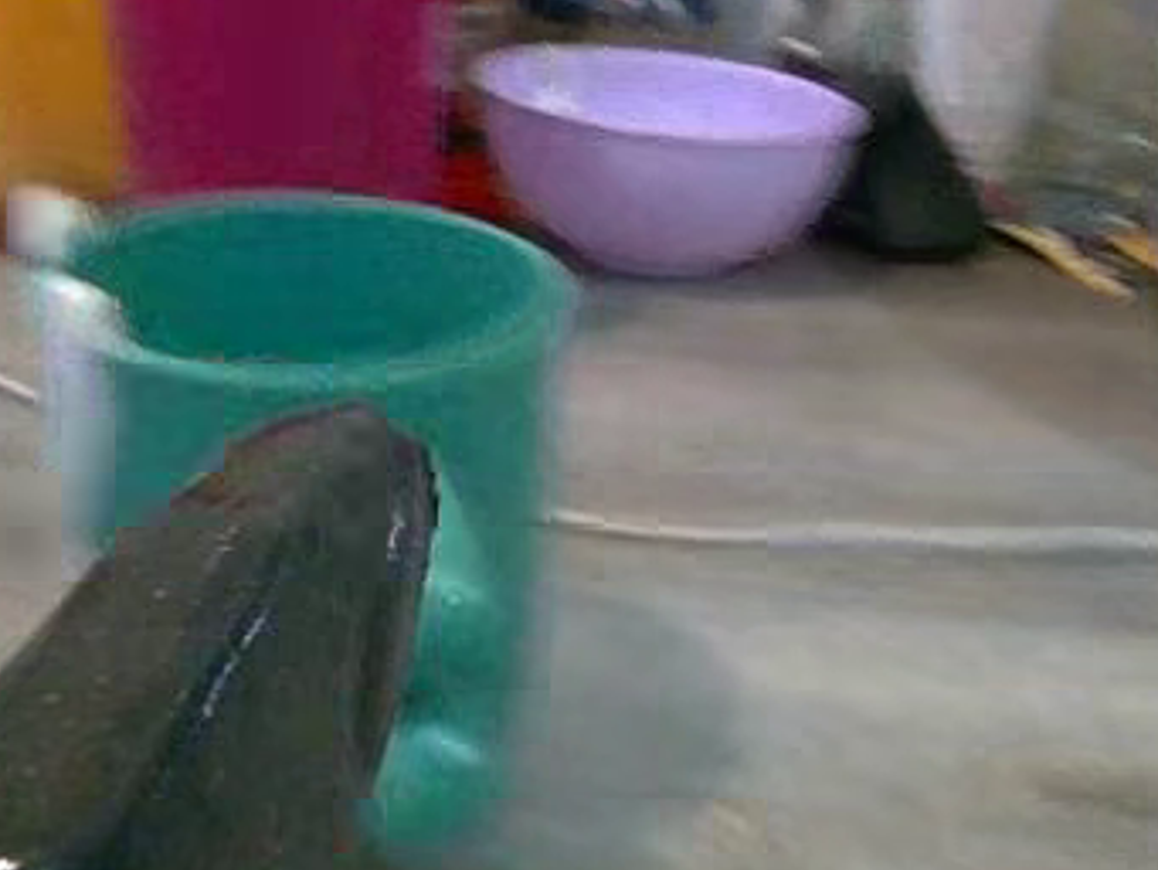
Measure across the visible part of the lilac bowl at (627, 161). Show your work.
True size ≈ 12.1 cm
Edge pixels: (493, 149), (842, 181)
Size in the image = √((842 − 493)² + (181 − 149)²) = 350 px
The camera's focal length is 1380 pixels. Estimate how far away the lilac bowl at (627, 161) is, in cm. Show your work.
Distance from the camera = focal length × true size / size in the image = 1380 × 12.1 / 350 = 47.7 cm
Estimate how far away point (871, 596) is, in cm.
31.4
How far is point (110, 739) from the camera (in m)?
0.061
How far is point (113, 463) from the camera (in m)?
0.183
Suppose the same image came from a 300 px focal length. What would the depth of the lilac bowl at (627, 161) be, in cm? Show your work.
Distance from the camera = focal length × true size / size in the image = 300 × 12.1 / 350 = 10.4 cm
